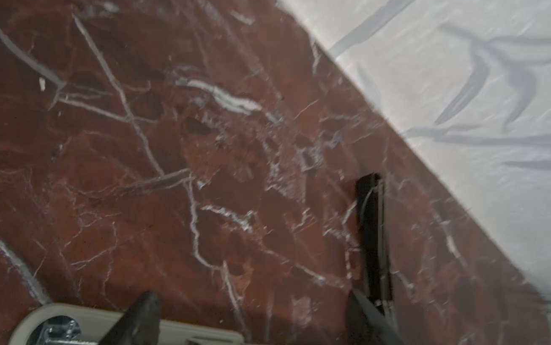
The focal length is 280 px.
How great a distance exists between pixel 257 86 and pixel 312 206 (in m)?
0.144

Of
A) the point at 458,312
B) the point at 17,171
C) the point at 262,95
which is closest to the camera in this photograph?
the point at 17,171

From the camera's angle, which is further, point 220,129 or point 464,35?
point 464,35

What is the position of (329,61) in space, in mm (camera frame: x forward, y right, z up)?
(428, 80, 159)

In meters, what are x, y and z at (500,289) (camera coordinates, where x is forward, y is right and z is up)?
(0.613, 0.432, -0.207)

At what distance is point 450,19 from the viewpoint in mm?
381

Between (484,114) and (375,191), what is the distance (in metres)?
0.251

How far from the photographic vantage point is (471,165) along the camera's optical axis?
22.01 inches

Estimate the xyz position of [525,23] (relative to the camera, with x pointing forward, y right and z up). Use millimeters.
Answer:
(361, 304, 172)

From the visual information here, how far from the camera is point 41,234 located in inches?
6.88

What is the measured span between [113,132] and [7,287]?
0.363ft

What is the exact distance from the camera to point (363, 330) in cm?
8.4

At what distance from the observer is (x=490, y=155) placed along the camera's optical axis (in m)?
0.530

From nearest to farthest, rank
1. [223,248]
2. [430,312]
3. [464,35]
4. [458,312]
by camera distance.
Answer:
[223,248] < [464,35] < [430,312] < [458,312]

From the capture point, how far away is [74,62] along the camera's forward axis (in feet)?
0.670

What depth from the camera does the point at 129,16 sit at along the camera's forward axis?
0.789 ft

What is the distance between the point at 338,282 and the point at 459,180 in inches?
15.67

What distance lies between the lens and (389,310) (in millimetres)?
338

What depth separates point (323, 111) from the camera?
1.277ft

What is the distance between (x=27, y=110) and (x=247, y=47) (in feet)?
0.736

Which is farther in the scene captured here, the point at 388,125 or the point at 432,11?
the point at 388,125

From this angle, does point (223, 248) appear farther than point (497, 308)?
No

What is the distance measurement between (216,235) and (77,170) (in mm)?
120
